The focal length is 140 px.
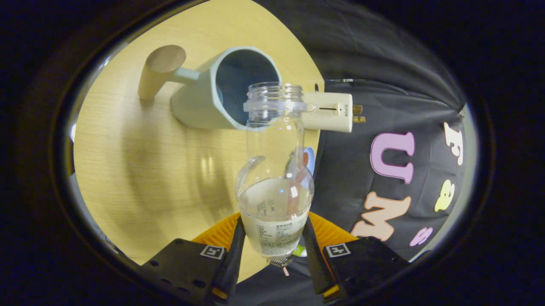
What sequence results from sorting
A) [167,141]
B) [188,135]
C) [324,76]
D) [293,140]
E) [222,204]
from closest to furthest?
[293,140] → [167,141] → [188,135] → [222,204] → [324,76]

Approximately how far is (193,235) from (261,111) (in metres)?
0.27

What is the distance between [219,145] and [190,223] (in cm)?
17.3

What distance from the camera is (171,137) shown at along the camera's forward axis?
154 millimetres

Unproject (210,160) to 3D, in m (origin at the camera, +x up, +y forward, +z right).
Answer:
(-0.003, 0.216, -0.110)

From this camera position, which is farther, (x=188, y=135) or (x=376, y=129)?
(x=376, y=129)

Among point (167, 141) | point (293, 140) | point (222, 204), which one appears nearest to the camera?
point (293, 140)

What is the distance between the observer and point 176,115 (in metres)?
0.15

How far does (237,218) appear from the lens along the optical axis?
0.413ft

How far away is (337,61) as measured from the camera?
57.0 centimetres

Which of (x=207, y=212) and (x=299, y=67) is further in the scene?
(x=299, y=67)

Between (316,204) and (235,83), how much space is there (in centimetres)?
86.6

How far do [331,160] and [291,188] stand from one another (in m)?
0.81

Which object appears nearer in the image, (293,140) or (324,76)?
(293,140)

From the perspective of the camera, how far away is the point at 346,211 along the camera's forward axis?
0.71 meters

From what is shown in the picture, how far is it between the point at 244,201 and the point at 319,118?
37.4cm

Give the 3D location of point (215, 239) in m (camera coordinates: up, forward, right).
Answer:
(-0.073, 0.085, -0.048)

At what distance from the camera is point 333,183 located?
793 mm

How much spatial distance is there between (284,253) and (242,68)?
0.25m

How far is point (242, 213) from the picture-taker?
0.10 m

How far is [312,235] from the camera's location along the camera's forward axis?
0.308 ft

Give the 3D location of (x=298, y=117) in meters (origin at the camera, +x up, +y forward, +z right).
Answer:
(0.031, 0.087, 0.015)

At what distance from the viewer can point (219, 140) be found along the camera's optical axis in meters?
0.22
